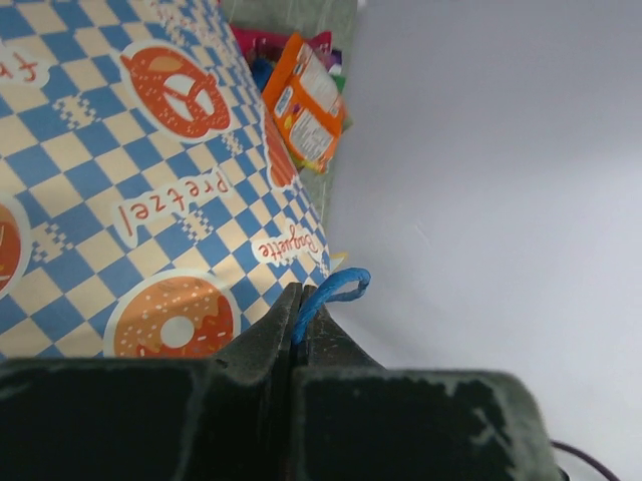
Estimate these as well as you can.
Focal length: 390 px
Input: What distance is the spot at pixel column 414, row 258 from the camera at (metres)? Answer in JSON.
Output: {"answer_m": 0.86}
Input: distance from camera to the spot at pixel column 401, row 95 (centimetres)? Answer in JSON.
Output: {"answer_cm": 83}
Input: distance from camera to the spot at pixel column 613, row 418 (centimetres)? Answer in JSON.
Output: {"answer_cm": 73}
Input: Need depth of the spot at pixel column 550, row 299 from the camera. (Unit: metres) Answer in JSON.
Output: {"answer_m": 0.75}
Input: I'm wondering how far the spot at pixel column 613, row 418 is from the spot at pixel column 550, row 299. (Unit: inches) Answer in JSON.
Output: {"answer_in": 10}
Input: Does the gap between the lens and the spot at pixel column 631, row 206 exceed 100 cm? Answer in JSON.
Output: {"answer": false}
